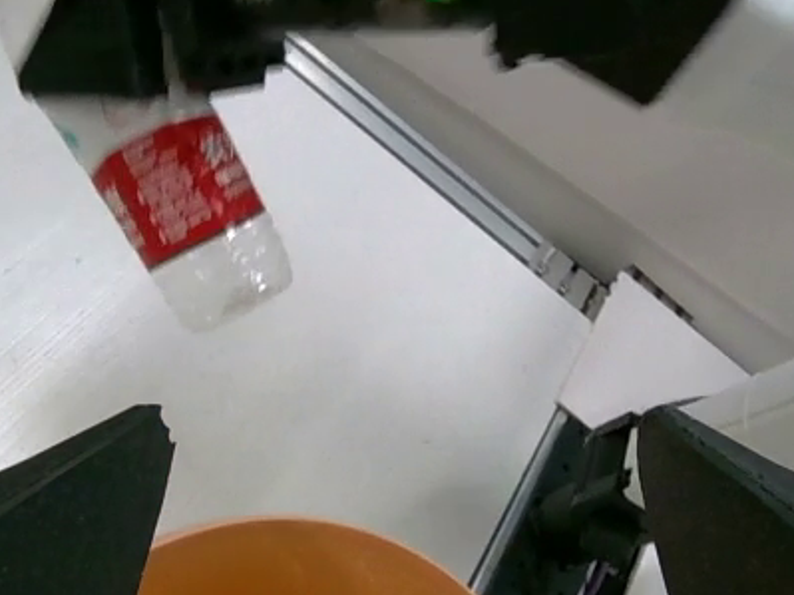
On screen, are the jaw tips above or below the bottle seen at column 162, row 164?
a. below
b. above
a
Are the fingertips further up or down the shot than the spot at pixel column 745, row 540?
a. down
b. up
b
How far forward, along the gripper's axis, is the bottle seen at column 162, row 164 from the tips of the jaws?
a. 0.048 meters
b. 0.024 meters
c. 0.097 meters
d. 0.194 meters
d
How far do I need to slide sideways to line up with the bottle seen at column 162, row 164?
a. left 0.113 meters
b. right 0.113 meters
a
